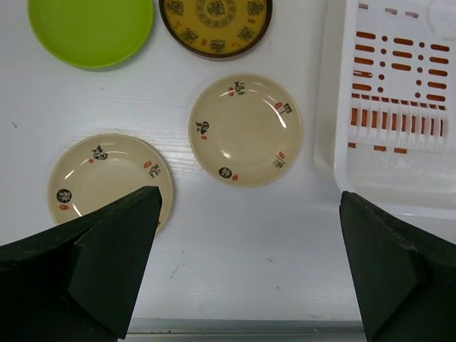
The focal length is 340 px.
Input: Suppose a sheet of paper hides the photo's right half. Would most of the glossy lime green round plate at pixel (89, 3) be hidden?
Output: no
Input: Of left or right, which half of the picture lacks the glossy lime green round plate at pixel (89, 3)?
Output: right
